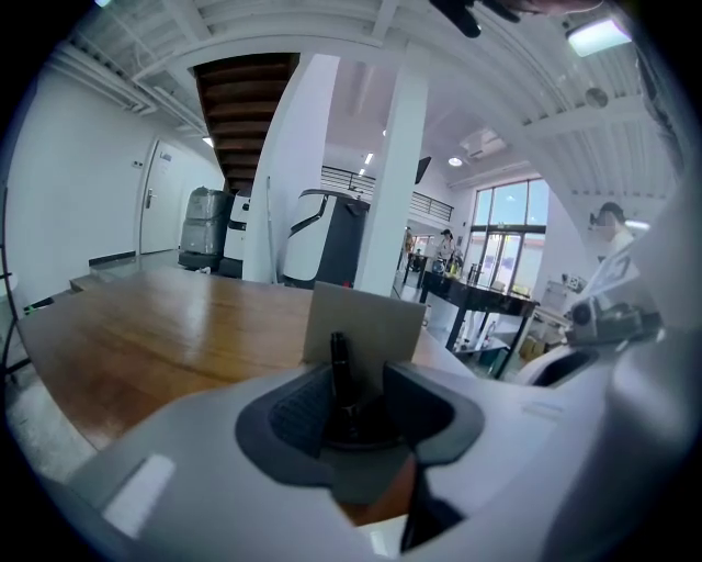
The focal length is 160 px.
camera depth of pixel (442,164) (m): 5.4
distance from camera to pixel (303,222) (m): 1.3
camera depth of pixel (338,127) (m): 4.5
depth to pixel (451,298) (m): 1.0
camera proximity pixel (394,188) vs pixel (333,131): pixel (394,188)
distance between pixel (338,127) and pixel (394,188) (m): 6.0
